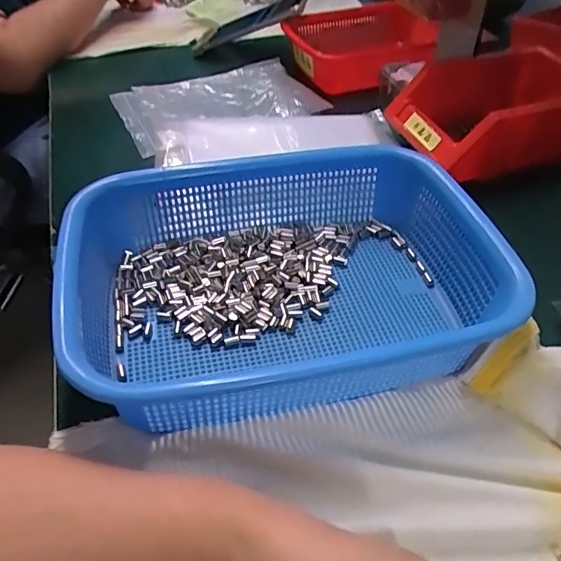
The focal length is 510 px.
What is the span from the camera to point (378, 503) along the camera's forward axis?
0.940 ft

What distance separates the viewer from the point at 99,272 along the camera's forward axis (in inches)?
15.48

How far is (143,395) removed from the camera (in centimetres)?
25.3

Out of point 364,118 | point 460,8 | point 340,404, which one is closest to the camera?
point 340,404

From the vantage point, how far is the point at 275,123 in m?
0.576

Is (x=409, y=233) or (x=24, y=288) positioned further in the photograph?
(x=24, y=288)

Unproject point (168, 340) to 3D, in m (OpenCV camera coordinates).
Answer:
(-0.079, 0.042, 0.365)

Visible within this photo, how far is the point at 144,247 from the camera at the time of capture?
16.31 inches

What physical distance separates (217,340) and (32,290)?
3.568 ft

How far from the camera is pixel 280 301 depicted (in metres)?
0.388

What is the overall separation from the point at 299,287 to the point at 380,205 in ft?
0.375

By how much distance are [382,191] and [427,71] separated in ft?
0.555

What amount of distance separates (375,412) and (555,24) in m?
0.637

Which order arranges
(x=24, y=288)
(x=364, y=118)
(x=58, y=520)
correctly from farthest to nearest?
1. (x=24, y=288)
2. (x=364, y=118)
3. (x=58, y=520)

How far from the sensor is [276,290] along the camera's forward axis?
1.294ft

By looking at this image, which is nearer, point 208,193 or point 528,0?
point 208,193

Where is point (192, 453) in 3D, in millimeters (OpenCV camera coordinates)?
(-53, 105, 311)

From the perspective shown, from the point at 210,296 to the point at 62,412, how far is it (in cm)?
12.8

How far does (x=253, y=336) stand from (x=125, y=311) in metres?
0.096

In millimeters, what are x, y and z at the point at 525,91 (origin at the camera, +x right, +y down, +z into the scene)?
(260, -201, 546)

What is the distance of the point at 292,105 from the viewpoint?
1.990ft

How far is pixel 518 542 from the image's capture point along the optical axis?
278mm
